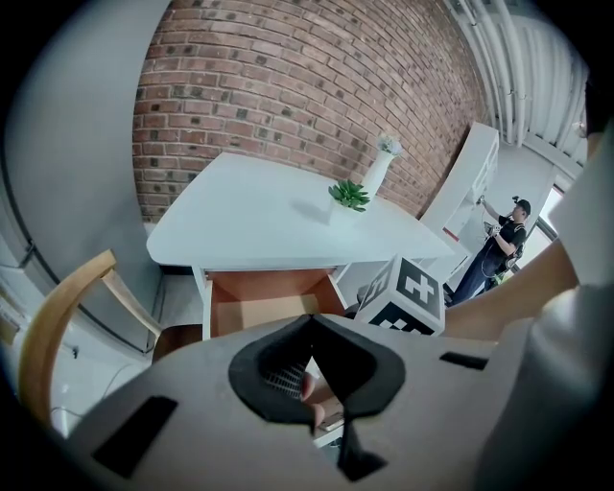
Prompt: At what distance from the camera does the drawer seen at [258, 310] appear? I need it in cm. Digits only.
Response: 33.7

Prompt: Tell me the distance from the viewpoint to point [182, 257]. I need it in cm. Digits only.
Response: 11.1

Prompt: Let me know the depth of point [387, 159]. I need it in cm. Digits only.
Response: 57.5

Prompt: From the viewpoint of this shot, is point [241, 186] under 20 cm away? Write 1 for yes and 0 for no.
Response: 0

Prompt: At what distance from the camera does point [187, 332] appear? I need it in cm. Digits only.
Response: 26.6

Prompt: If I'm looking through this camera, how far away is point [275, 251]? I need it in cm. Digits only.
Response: 16.0

